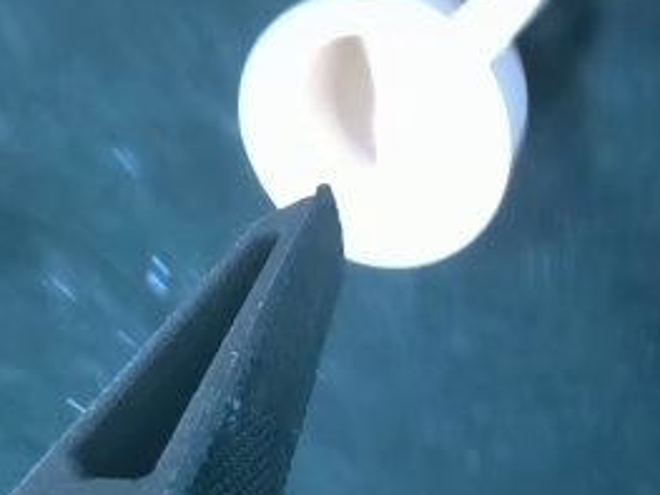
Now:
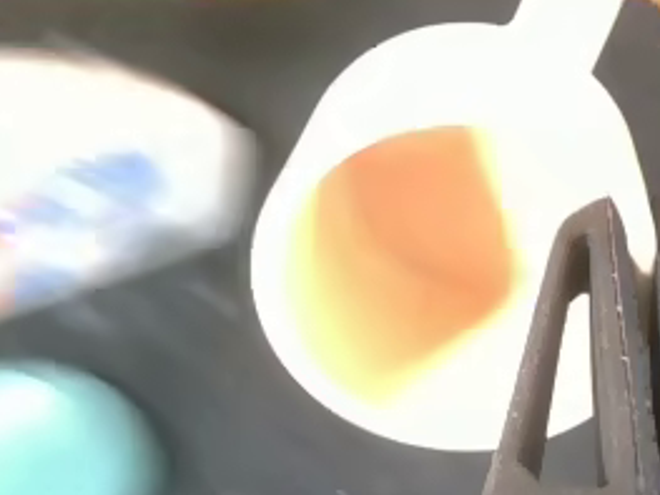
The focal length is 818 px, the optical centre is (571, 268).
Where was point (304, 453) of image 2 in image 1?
out of view
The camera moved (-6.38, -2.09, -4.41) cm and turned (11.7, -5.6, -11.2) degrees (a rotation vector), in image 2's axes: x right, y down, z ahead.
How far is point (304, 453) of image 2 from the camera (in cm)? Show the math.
Same point in image 1: out of view, so can't triangulate
Depth ~ 29.8 cm
